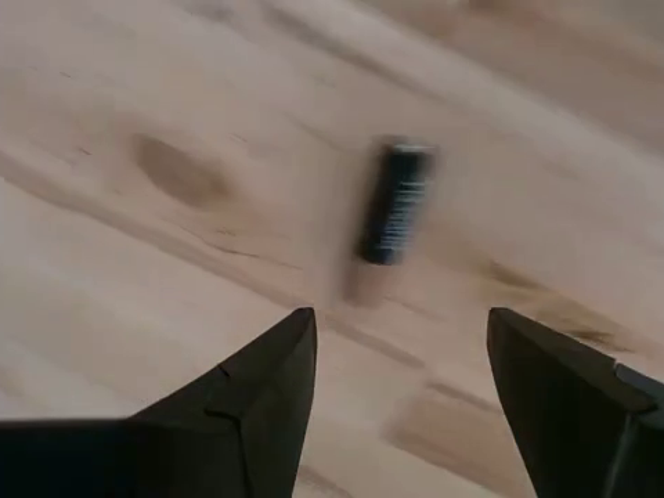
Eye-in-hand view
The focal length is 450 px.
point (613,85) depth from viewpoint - 101 millimetres
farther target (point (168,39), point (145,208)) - point (145,208)
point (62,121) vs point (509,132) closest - point (509,132)
